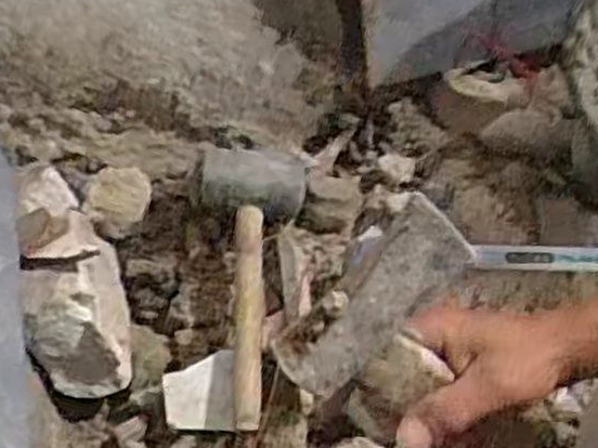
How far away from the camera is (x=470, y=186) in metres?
0.84

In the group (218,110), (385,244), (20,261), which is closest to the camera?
(385,244)

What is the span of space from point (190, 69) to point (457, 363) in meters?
0.54

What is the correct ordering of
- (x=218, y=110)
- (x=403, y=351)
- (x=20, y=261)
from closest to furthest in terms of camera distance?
(x=403, y=351)
(x=20, y=261)
(x=218, y=110)

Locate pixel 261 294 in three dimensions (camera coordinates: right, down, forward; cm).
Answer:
(-3.7, 7.0, 82.5)

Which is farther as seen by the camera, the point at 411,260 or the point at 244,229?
the point at 244,229

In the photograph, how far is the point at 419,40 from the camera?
883mm

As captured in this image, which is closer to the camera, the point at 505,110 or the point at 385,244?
the point at 385,244

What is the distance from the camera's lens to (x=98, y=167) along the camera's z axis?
0.93 meters

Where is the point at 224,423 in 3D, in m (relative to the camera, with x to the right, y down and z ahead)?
(-0.071, 0.192, 0.805)

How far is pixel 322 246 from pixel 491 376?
1.530 ft

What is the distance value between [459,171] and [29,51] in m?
0.44

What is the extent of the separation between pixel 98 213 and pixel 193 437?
0.27 metres

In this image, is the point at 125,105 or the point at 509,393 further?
the point at 125,105

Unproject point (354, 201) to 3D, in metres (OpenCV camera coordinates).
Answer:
(0.059, -0.023, 0.873)

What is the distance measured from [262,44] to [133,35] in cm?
13.0

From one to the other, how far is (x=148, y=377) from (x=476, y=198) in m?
0.38

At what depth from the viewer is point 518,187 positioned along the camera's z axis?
32.42 inches

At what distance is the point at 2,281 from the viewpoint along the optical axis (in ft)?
2.50

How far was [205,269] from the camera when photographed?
928mm

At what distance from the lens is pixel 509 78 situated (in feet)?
2.90

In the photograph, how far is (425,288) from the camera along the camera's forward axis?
0.38 metres

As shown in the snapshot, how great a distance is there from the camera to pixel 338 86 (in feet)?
3.01
